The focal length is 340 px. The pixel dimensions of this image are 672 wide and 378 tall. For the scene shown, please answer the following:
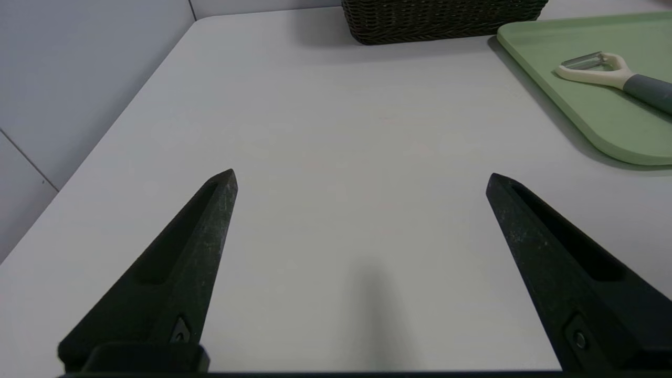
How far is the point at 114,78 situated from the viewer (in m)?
0.36

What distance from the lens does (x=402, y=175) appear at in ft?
0.84

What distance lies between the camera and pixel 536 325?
0.17 meters

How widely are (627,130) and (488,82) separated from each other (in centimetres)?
12.5

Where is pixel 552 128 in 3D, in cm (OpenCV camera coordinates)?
(18.2, -5.2, 28.2)

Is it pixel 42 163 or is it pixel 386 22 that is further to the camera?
pixel 386 22

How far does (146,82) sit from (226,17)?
0.22m

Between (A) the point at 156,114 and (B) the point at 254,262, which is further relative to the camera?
(A) the point at 156,114

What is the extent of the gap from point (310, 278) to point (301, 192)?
0.07 meters

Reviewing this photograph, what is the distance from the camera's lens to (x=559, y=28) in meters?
0.41

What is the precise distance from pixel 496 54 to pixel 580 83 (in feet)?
0.32

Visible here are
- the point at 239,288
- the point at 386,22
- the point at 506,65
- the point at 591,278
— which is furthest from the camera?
the point at 386,22

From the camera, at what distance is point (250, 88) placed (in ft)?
1.21

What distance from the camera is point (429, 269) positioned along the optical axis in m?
0.20

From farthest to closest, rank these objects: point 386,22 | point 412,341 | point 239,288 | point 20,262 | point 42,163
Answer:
point 386,22 → point 42,163 → point 20,262 → point 239,288 → point 412,341

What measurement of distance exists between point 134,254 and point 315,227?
0.12 meters

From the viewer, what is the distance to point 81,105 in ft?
1.02

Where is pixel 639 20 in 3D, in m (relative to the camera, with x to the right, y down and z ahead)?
(0.374, -0.210, 0.413)

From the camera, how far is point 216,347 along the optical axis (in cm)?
17.3

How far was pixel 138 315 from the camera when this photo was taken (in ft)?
0.21

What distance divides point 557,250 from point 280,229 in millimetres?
169

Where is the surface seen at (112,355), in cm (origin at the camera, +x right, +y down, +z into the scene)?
(-3.8, 2.8, 5.7)

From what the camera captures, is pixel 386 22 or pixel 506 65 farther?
pixel 386 22
